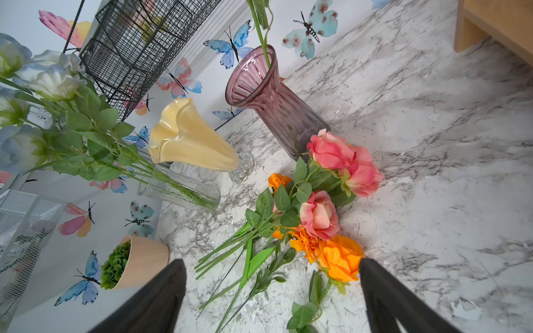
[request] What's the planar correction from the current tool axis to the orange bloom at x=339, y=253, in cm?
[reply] Go 9.8 cm right and 13.1 cm down.
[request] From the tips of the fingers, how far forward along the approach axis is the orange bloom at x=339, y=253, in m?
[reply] 0.120 m forward.
